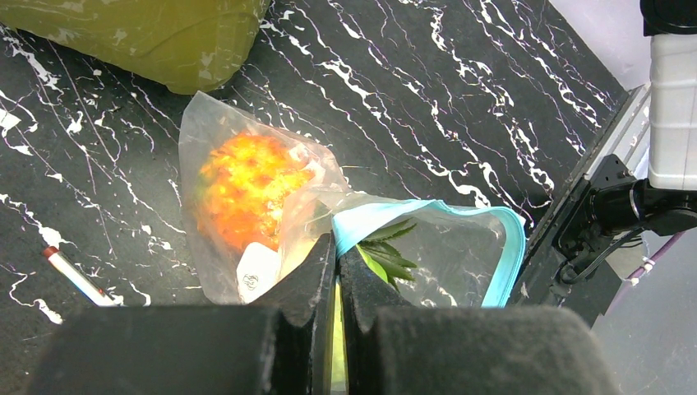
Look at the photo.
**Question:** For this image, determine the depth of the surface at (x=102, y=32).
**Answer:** 10 in

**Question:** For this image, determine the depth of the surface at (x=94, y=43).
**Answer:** 11 in

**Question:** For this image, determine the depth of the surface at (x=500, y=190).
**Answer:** 18 in

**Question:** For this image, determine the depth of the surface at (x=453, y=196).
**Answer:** 17 in

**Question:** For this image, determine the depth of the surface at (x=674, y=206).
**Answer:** 15 in

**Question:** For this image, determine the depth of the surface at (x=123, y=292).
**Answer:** 11 in

